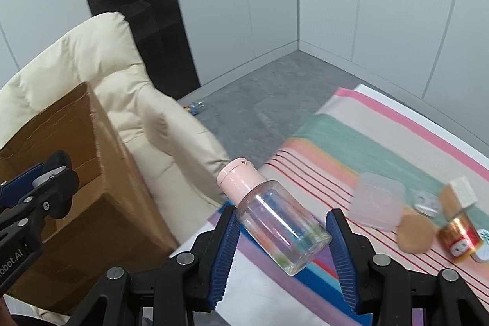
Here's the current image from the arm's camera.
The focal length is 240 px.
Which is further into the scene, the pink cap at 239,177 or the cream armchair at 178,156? The more distant is the cream armchair.
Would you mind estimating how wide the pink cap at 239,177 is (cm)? I'd say 1.9 cm.
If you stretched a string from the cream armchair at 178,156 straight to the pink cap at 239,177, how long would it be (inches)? approx 13.9 in
